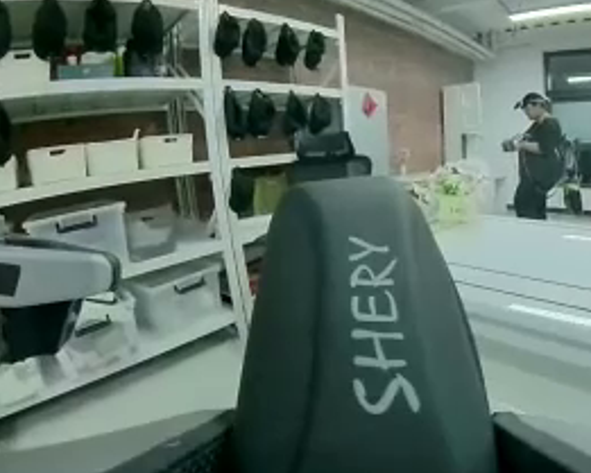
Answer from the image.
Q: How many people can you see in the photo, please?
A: Just one person
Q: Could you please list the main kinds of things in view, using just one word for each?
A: Shelves, bins, bags, person, table, flowers, chair
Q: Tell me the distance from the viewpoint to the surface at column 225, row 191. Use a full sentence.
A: Measured from the camera, the surface at column 225, row 191 is 185.0 cm away.
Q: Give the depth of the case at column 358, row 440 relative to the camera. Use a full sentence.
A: Seen from the camera, the case at column 358, row 440 lies at a depth of 6.9 cm.
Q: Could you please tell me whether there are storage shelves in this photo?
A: Yes, there are.
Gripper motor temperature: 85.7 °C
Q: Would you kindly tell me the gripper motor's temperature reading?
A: 85.7 °C
